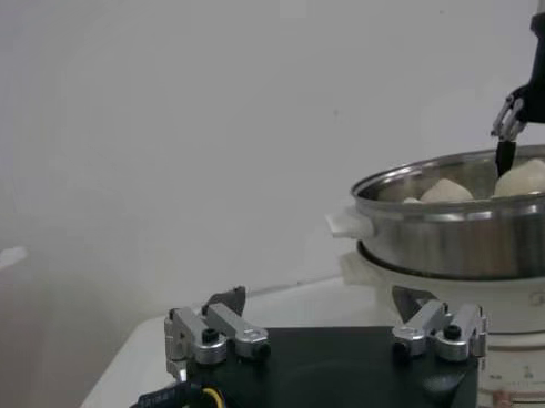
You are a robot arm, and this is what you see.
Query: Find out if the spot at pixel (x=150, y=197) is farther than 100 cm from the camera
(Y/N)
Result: N.
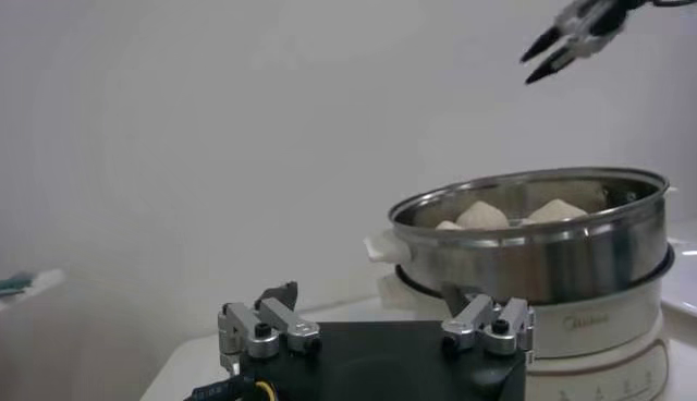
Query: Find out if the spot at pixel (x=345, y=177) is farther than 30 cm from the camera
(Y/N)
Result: Y.
